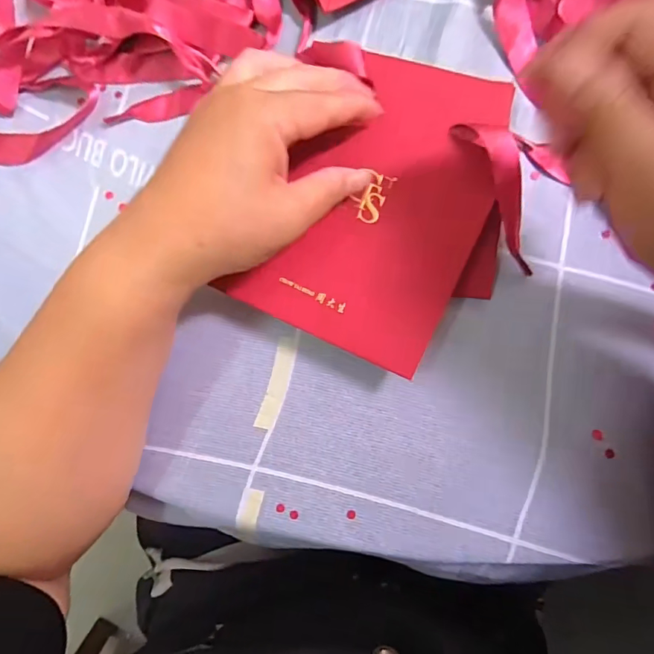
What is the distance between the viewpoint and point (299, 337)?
0.914ft

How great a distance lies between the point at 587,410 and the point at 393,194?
172mm

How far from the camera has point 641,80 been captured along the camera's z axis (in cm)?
16.7

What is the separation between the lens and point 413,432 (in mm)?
269

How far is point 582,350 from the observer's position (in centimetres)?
26.9

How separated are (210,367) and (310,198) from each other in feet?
0.41

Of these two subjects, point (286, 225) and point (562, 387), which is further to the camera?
point (562, 387)

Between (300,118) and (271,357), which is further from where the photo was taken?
(271,357)

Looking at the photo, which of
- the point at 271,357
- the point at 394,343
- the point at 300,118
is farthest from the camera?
the point at 271,357

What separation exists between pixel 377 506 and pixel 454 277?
0.14m

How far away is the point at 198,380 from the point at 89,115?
0.652 ft

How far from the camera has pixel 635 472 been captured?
0.26 metres

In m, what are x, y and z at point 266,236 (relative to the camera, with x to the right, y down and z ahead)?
(-0.028, -0.041, 0.204)

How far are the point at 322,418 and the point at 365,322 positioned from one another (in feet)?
0.22

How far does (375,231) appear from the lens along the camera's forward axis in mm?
261

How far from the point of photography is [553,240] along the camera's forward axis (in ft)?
0.94

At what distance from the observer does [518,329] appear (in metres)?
0.27

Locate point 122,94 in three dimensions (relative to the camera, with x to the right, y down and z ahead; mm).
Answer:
(-142, -162, 312)

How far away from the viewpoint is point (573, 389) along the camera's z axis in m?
0.27

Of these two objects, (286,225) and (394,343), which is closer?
(286,225)

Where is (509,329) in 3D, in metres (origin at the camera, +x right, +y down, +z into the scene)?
(0.112, 0.002, 0.273)

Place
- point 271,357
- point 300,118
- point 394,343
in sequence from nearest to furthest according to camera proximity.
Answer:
point 300,118
point 394,343
point 271,357

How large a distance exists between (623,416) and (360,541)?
17.1cm
